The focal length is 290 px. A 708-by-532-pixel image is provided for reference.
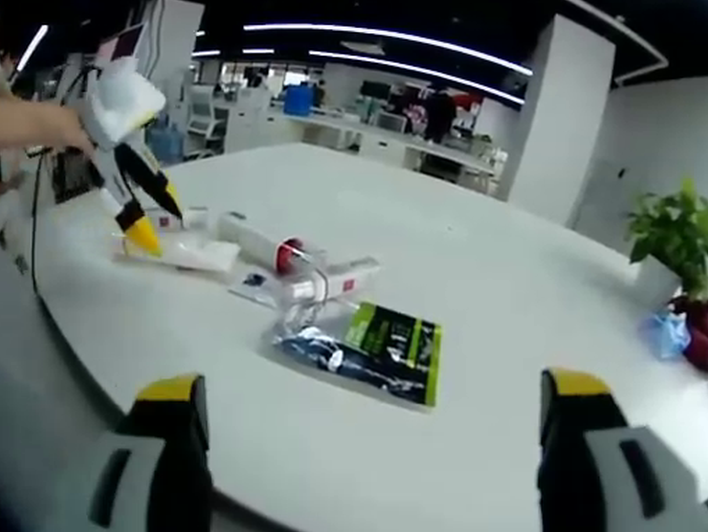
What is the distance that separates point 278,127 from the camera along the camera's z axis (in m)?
2.529

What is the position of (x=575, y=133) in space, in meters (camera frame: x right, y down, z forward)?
(1.960, -1.160, 1.844)

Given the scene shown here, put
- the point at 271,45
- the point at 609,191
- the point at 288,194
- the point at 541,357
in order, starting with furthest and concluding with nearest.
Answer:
1. the point at 271,45
2. the point at 609,191
3. the point at 288,194
4. the point at 541,357

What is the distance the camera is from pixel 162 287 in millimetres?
273

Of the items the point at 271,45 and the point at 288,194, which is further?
the point at 271,45

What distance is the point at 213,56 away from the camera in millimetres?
4084

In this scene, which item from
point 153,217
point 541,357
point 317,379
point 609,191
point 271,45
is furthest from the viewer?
point 271,45

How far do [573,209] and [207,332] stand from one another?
3044 mm

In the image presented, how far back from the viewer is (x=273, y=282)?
0.326 metres

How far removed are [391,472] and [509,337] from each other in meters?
0.231

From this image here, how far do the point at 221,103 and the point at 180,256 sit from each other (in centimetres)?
331.2

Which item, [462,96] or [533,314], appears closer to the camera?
[533,314]

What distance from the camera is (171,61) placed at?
2.899 m

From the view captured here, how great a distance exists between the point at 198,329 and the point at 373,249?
0.941ft

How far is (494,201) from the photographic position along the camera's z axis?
100.1cm

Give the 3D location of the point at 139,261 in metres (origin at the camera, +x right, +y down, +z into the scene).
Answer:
(-0.272, -0.001, 0.298)

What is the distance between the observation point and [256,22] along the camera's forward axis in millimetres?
3762

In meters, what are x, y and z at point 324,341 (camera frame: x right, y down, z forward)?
(-0.027, 0.069, 0.261)

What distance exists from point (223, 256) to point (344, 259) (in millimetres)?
166

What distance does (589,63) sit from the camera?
145.5cm

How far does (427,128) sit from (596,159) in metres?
2.392

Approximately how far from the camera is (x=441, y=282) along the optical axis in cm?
40.4

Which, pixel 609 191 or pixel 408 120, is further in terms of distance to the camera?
pixel 408 120
